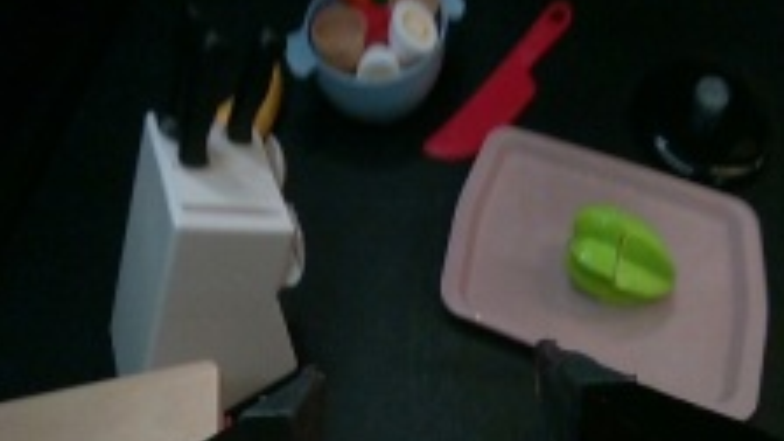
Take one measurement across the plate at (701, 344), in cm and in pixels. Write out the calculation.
True size ≈ 22.5 cm
Edges: (456, 209), (766, 318)
Size in pixels = √((766 - 456)² + (318 - 209)²) = 329 px
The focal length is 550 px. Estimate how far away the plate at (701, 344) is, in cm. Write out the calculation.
Distance from the camera = focal length × true size / size in pixels = 550 × 22.5 / 329 = 37.6 cm
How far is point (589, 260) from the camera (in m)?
0.38
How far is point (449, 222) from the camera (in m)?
0.42
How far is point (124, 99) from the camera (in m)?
0.50
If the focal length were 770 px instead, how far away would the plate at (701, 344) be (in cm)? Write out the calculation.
Distance from the camera = focal length × true size / size in pixels = 770 × 22.5 / 329 = 52.7 cm
